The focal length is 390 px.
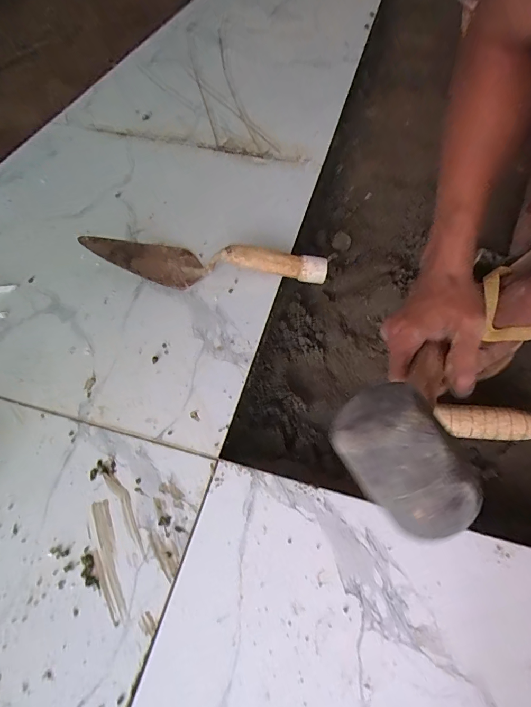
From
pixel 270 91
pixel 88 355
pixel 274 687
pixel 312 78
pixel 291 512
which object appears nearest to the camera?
pixel 274 687

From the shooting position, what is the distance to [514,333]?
45.6 cm

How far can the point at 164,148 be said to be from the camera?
63.7cm

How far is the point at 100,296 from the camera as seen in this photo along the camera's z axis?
470 mm

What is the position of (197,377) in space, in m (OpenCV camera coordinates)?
(-0.072, 0.025, 0.407)

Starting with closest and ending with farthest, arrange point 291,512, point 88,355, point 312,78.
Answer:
point 291,512 < point 88,355 < point 312,78

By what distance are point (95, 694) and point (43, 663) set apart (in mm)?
44

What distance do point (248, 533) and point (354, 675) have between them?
119mm

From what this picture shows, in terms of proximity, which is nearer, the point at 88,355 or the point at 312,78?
the point at 88,355

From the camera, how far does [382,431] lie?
8.18 inches

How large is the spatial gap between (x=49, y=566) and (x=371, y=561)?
0.840 ft

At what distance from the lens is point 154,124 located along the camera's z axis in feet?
2.231

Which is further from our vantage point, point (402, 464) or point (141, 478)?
point (141, 478)

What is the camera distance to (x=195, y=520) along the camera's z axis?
0.328 m

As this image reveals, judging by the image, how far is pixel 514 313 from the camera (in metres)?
0.447

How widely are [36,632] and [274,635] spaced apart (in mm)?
176

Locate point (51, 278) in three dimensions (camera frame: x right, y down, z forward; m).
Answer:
(-0.273, -0.095, 0.493)

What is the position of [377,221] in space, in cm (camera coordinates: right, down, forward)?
(17.9, -21.1, 62.1)

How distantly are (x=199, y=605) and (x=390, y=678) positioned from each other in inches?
5.67

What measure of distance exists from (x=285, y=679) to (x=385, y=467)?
0.600 ft

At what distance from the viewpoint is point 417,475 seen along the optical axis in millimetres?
211

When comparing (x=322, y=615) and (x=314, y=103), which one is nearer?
(x=322, y=615)

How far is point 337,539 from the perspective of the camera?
0.321 meters
